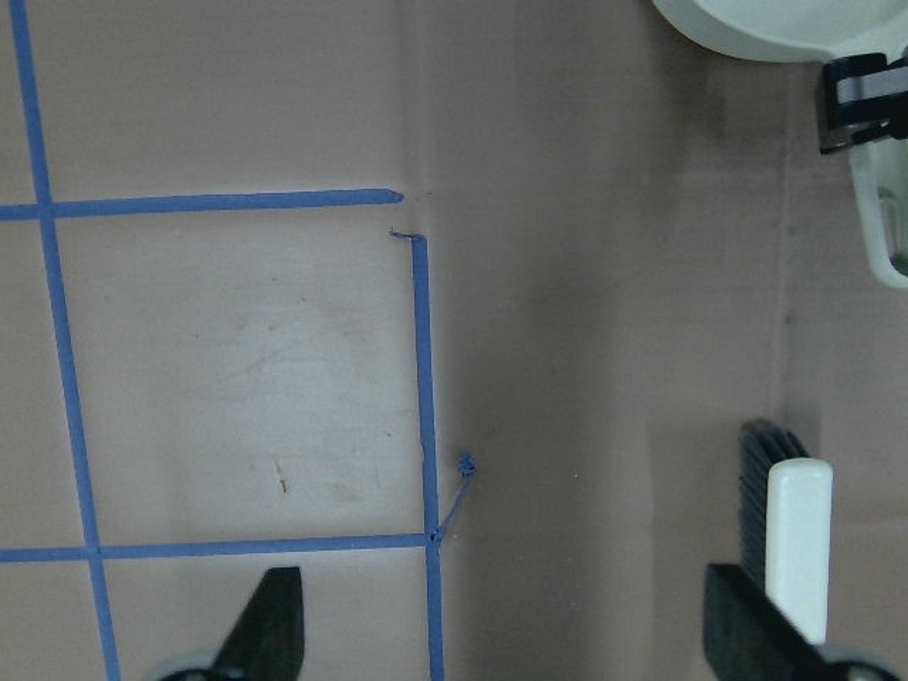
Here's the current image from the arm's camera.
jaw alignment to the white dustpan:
Right: 14.5 centimetres / up: 21.1 centimetres
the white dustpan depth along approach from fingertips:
23.8 centimetres
